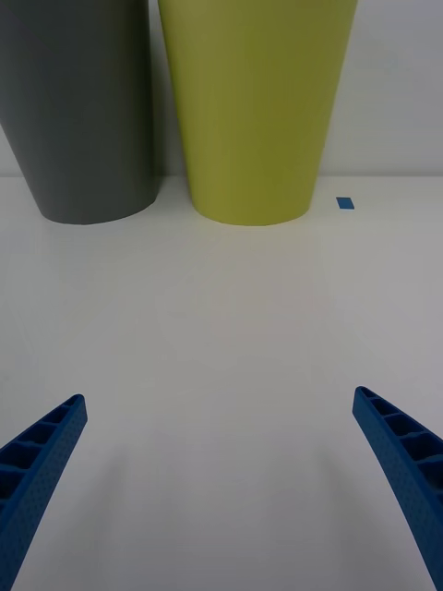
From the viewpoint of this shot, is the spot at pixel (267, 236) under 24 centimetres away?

no

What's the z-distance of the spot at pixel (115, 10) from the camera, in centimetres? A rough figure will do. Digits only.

32

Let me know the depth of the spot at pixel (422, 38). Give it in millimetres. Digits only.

437

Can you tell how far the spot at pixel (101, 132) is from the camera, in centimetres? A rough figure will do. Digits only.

38

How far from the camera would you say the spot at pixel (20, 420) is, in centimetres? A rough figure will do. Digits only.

22

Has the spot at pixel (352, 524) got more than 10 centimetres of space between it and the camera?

yes

